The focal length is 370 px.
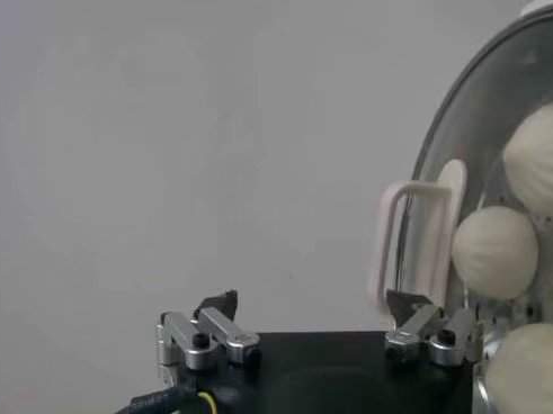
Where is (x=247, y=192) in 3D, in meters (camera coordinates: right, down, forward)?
(-0.043, -0.021, 0.563)

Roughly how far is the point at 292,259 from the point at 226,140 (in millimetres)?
205

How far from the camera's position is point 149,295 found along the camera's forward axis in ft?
1.882

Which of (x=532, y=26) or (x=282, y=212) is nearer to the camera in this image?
(x=532, y=26)

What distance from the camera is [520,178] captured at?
0.242 metres

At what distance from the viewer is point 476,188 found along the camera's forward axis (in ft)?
1.087

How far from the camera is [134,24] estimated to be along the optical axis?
55.6cm

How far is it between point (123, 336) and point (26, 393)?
179 mm

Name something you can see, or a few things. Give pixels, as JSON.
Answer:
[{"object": "clear glass lid", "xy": [470, 102]}, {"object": "handle", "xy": [385, 242]}]

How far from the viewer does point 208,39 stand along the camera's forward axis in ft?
1.814

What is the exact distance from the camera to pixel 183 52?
1.822 feet

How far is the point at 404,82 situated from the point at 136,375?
611 mm

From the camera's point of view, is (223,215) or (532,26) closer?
(532,26)

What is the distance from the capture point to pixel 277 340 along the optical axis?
0.568 ft

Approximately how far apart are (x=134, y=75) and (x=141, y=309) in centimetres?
35.4

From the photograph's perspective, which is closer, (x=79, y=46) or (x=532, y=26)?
(x=532, y=26)

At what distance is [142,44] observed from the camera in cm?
55.7

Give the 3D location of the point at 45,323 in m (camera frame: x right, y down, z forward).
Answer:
(-0.356, 0.180, 0.581)
